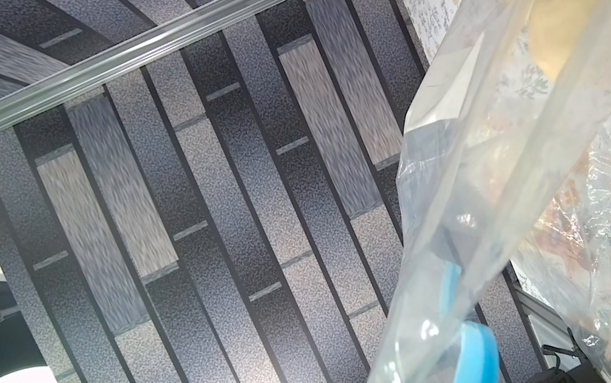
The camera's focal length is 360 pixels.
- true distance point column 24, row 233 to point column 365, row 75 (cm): 76.1
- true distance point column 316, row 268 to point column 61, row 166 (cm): 55.5
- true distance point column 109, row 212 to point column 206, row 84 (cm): 31.5
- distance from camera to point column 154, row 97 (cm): 83.6
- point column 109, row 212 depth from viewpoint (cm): 85.0
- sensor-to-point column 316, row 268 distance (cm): 77.4
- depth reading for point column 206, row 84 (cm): 81.8
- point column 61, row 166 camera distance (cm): 86.8
